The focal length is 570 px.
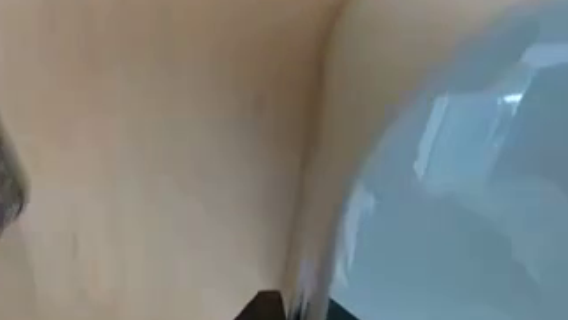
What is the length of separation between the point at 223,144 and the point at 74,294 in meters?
0.07

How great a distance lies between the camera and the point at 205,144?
5.47 inches

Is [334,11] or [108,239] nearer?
[334,11]

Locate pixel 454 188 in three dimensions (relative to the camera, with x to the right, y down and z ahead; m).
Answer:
(0.041, 0.007, 0.144)

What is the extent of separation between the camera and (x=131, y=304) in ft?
0.53

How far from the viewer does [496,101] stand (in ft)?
0.44

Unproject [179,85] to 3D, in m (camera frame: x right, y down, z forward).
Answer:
(-0.024, -0.017, 0.132)

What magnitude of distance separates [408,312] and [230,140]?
0.07 m

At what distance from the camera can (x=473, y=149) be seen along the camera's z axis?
0.456 ft

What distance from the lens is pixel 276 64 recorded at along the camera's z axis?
130 mm

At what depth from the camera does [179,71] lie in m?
0.13

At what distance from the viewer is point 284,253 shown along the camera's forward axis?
6.03 inches

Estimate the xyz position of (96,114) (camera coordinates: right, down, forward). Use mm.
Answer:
(-45, -11, 135)

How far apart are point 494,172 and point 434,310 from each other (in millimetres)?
44

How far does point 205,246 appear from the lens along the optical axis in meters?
0.15

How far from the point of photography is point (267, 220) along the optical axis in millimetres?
149

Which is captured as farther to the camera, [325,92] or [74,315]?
[74,315]

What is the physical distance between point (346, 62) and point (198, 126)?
0.04 m

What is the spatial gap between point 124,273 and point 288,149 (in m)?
0.06

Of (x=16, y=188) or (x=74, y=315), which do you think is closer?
(x=16, y=188)
